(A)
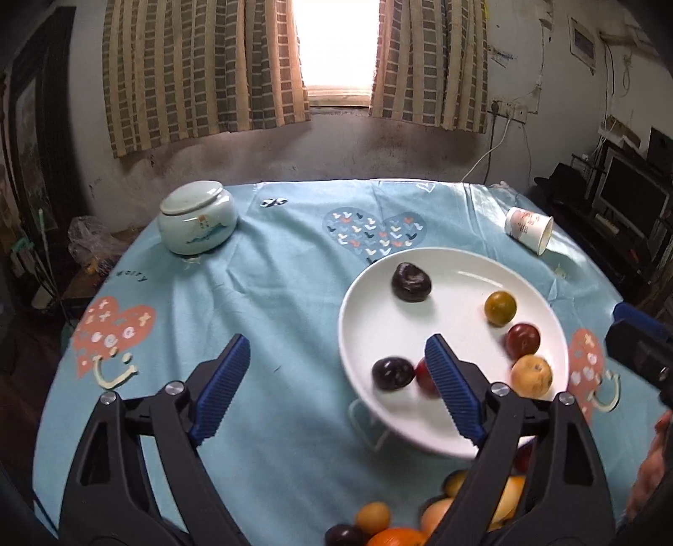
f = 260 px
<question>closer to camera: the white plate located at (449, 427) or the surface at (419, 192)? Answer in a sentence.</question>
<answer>Of the surface at (419, 192) and the white plate located at (449, 427), the one nearer the lens is the white plate located at (449, 427).</answer>
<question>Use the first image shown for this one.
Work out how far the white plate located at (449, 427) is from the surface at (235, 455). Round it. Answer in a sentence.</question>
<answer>The 3D distance between the white plate located at (449, 427) and the surface at (235, 455) comes to 7 inches.</answer>
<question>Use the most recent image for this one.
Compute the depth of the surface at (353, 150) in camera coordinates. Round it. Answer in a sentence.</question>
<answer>The camera sees the surface at (353, 150) at a depth of 37 inches.</answer>
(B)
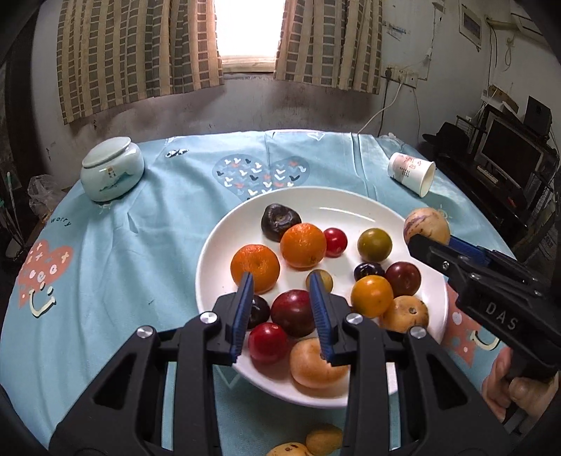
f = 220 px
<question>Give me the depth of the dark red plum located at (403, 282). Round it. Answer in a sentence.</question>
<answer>The camera sees the dark red plum located at (403, 282) at a depth of 7 inches.</answer>
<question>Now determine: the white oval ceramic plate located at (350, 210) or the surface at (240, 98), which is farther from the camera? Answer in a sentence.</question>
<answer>Ranking the white oval ceramic plate located at (350, 210) and the surface at (240, 98) by depth, the farther comes out as the surface at (240, 98).</answer>
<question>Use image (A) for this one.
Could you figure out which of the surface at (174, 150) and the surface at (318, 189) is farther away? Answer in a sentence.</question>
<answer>Between the surface at (318, 189) and the surface at (174, 150), the one that lies farther from the camera is the surface at (174, 150).</answer>
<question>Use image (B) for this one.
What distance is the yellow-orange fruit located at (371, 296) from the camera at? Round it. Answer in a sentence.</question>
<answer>The yellow-orange fruit located at (371, 296) appears at a camera distance of 6 inches.</answer>
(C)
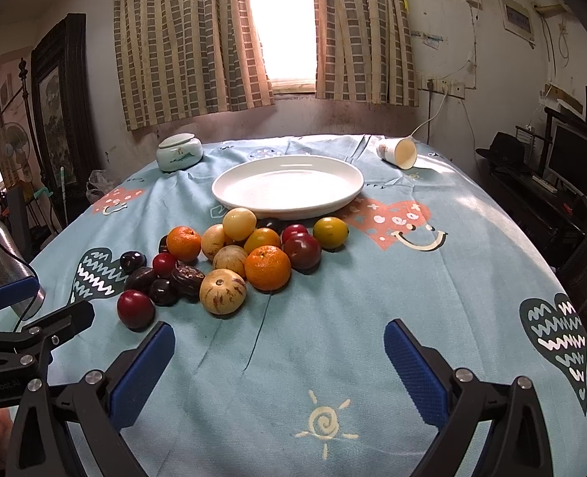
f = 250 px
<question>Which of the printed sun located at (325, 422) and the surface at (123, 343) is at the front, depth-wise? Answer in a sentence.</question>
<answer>In the comparison between the printed sun located at (325, 422) and the surface at (123, 343), the closer to the camera is the printed sun located at (325, 422).</answer>
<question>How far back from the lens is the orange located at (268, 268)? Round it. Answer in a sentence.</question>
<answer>Relative to the camera, the orange located at (268, 268) sits at a depth of 9 inches.</answer>
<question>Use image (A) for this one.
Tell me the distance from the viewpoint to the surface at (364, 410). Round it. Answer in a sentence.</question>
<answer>Along the camera's viewing axis, the surface at (364, 410) is 8 inches out.</answer>
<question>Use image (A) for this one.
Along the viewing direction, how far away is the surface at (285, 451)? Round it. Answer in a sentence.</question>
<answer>Along the camera's viewing axis, the surface at (285, 451) is 7 inches out.</answer>
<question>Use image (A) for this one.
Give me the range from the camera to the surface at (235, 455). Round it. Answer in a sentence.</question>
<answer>The distance between the camera and the surface at (235, 455) comes out to 6 inches.</answer>
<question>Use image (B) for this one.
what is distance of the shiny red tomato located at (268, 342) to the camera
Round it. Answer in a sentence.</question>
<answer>The depth of the shiny red tomato located at (268, 342) is 5 inches.</answer>
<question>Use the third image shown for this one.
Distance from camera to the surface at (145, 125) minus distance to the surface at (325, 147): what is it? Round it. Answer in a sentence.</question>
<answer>Taking the surface at (325, 147) as the reference, the surface at (145, 125) is farther away by 19 inches.</answer>
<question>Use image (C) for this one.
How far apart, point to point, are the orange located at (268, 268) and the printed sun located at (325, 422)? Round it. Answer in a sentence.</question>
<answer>Measured point to point, the orange located at (268, 268) and the printed sun located at (325, 422) are 6 inches apart.</answer>
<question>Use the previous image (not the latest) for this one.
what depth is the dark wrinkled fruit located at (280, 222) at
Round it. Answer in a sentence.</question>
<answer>The dark wrinkled fruit located at (280, 222) has a depth from the camera of 9 inches.</answer>
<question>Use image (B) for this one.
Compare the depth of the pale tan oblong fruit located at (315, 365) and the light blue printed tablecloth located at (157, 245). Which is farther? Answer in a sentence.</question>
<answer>Between the pale tan oblong fruit located at (315, 365) and the light blue printed tablecloth located at (157, 245), the object deeper in the scene is the light blue printed tablecloth.</answer>
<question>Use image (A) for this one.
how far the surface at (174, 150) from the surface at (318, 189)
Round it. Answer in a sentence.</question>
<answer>A straight line from the surface at (174, 150) to the surface at (318, 189) would be 31 inches long.</answer>
